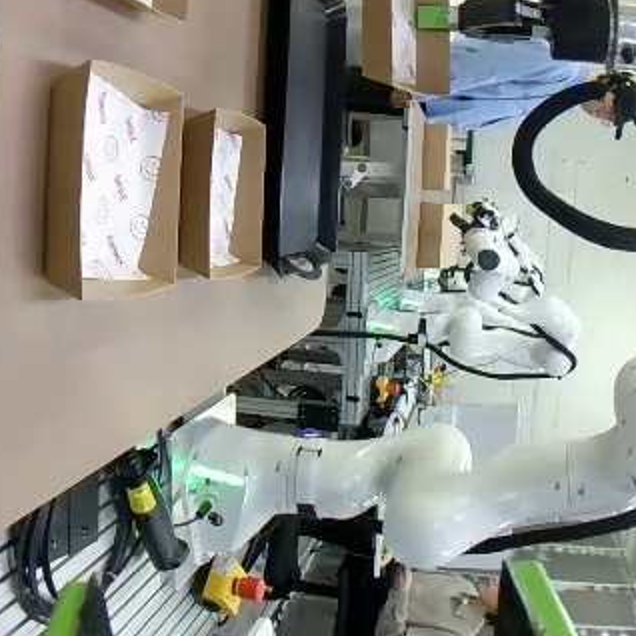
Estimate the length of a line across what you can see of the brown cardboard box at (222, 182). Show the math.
Actual span: about 15.6 cm
Opposite edges: (219, 279), (225, 111)
Apparent span = sqrt((225 - 219)^2 + (279 - 111)^2) = 168 px
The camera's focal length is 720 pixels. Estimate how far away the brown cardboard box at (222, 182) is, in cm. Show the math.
Distance = focal length * actual span / apparent span = 720 * 15.6 / 168 = 66.9 cm
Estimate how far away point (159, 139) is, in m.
0.51
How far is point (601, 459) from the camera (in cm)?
84.4
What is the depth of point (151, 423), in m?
0.58
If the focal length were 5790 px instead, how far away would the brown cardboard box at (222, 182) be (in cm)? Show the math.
Distance = focal length * actual span / apparent span = 5790 * 15.6 / 168 = 537.6 cm
